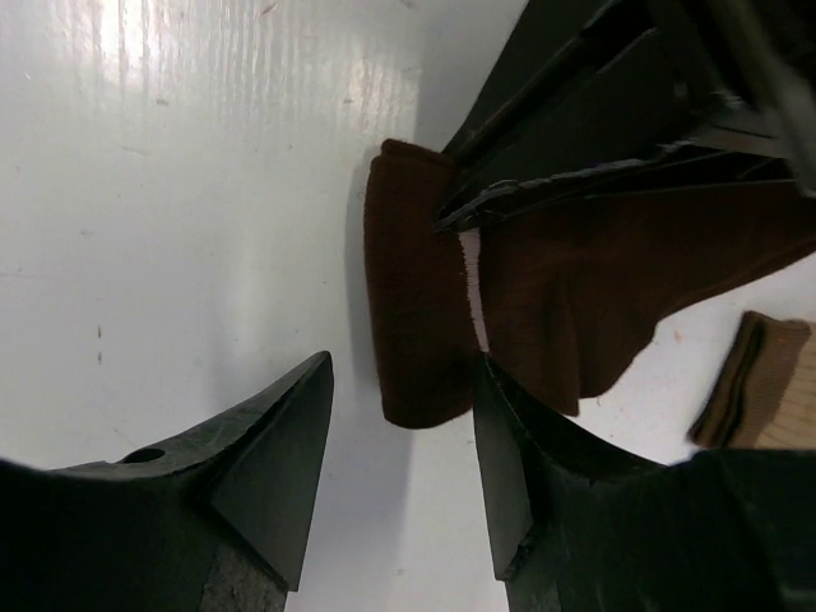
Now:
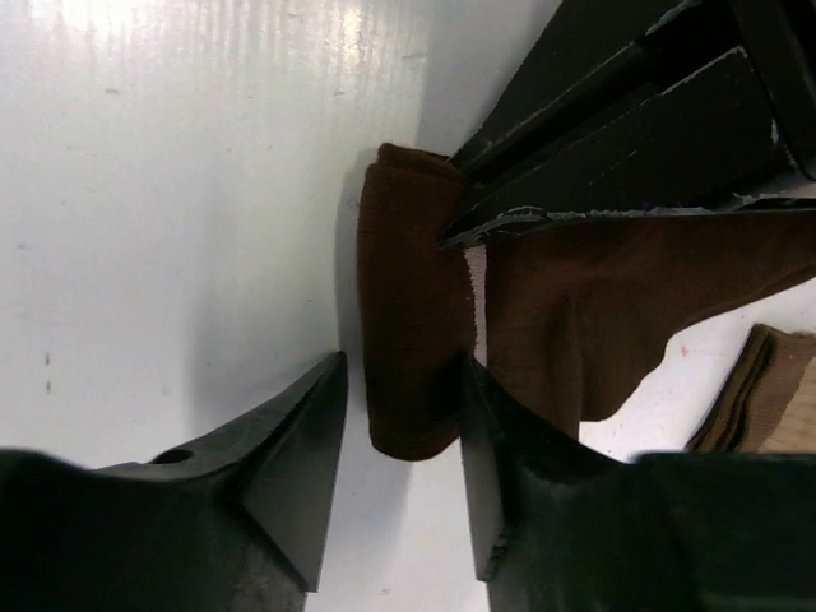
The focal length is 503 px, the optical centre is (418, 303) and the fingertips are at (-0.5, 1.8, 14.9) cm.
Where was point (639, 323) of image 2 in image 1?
[628, 304]
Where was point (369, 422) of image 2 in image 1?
[381, 395]
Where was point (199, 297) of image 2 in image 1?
[227, 279]
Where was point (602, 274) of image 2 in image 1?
[590, 256]
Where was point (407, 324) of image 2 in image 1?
[408, 294]
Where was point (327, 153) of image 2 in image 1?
[338, 151]
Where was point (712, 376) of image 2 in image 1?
[707, 362]
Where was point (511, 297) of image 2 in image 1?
[505, 276]
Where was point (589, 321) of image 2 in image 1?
[581, 301]
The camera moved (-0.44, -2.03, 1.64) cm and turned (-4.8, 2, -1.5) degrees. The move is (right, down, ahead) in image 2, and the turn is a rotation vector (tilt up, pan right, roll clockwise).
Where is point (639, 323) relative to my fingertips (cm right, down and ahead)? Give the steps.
Match in image 1: (628, 304)
Lens distortion: small
Without the rotation = (628, 304) rotated by (4.8, -2, 1.5) degrees = (609, 267)
Parallax in y = 267 − 323 = -56 px
Pixels from centre = 267 − 303 = -36 px
Depth = (focal length × move down − pixels from centre × move ahead) / parallax = (503 × (-2.03) − (-36) × 1.64) / (-56) = (-1021.09 − (-59.04)) / (-56) = -962.05 / (-56) = 17.2 cm
Right of the camera = (x − centre x) × depth / focal length = (639 − 418) × 17.2 / 503 = 7.6 cm
Down from the camera = (y − centre y) × depth / focal length = (323 − 303) × 17.2 / 503 = 0.7 cm
Offset = (right, down, depth) − fingertips = (7.6, 0.7, 17.2) − (-0.5, 1.8, 14.9) = (8.1, -1.1, 2.3) cm
Between the fingers? no
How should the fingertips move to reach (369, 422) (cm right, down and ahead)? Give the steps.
Match in image 1: (381, 395)
Lens distortion: small
Without the rotation = (381, 395) rotated by (4.8, -2, 1.5) degrees = (362, 351)
Parallax in y = 351 − 422 = -71 px
Pixels from centre = 351 − 303 = 48 px
Depth = (focal length × move down − pixels from centre × move ahead) / parallax = (503 × (-2.03) − 48 × 1.64) / (-71) = (-1021.09 − 78.72) / (-71) = -1099.81 / (-71) = 15.5 cm
Right of the camera = (x − centre x) × depth / focal length = (369 − 418) × 15.5 / 503 = -1.5 cm
Down from the camera = (y − centre y) × depth / focal length = (422 − 303) × 15.5 / 503 = 3.7 cm
Offset = (right, down, depth) − fingertips = (-1.5, 3.7, 15.5) − (-0.5, 1.8, 14.9) = (-1.0, 1.9, 0.6) cm
Between the fingers? maybe
